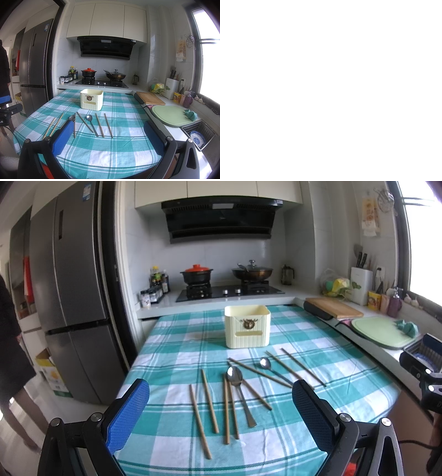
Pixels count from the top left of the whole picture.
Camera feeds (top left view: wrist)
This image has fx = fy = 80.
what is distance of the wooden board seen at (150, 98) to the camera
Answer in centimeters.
Roughly 73.1 cm.
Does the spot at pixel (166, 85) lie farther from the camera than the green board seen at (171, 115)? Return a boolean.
True
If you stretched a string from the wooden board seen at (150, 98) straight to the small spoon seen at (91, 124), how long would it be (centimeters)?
Roughly 58.3 cm.
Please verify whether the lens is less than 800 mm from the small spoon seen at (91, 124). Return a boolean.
True
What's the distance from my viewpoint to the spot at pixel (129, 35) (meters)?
Roughly 0.989 m.
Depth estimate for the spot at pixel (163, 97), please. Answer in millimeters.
Roughly 870 mm.
